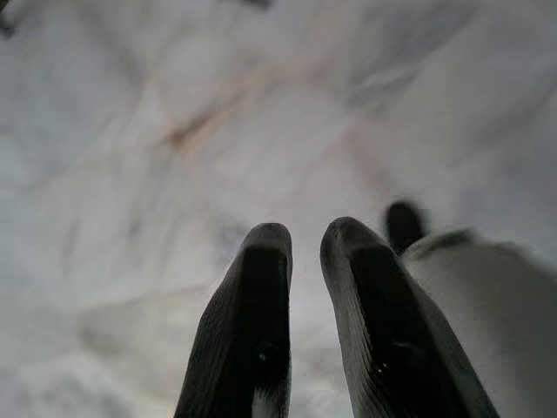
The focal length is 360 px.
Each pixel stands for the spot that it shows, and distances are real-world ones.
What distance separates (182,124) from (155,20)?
258 mm

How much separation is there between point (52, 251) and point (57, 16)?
22.55 inches

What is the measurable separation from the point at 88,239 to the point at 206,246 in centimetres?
31.1

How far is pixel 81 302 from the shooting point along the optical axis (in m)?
0.835

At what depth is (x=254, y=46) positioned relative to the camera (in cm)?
73.9

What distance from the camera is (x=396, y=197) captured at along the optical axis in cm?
62.3

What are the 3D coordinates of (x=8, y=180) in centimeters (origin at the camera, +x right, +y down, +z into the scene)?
(-69.2, -6.9, 88.1)

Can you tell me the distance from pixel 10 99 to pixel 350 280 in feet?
3.638

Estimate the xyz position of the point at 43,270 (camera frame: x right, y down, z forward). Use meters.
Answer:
(-0.589, 0.154, 0.859)

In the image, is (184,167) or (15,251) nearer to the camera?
(184,167)

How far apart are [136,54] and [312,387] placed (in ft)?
2.652

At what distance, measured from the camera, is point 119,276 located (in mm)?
803

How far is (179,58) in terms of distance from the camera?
0.780 m

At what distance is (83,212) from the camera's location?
0.823 m

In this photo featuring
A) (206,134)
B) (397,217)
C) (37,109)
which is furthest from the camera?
(37,109)

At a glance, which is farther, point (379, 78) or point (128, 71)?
point (128, 71)

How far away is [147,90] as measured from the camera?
0.791 meters

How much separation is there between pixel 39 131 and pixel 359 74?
0.772 metres

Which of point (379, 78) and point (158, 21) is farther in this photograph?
point (158, 21)

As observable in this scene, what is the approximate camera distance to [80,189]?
825 millimetres

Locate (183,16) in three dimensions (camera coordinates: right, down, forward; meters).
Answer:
(-0.221, -0.430, 0.784)

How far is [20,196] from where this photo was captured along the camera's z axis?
2.858 feet

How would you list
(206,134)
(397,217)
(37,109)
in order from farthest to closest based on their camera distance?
(37,109), (206,134), (397,217)
